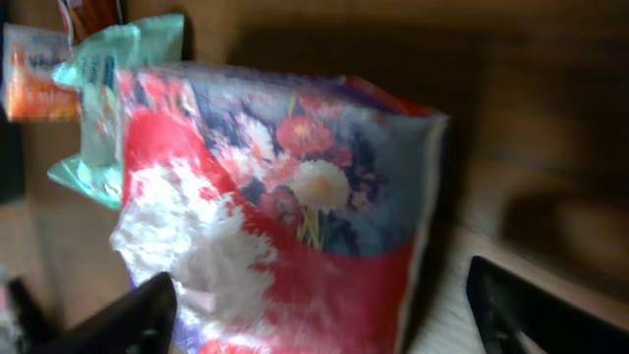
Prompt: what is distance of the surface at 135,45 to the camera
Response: 0.168 metres

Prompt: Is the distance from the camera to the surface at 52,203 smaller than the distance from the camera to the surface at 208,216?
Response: no

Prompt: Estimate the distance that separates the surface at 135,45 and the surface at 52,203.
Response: 0.331 metres

